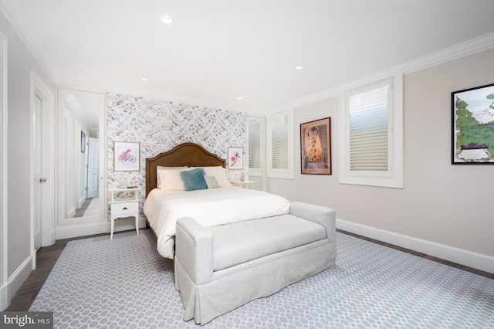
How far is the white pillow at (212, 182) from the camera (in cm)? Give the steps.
Endpoints: (204, 176), (219, 187)
Physical span ≈ 33.7 cm
Span in the image = sqrt((219 - 204)^2 + (187 - 176)^2) = 19 px
Focal length ≈ 210 px
Depth = focal length * physical span / span in the image = 210 * 33.7 / 19 = 372.5 cm
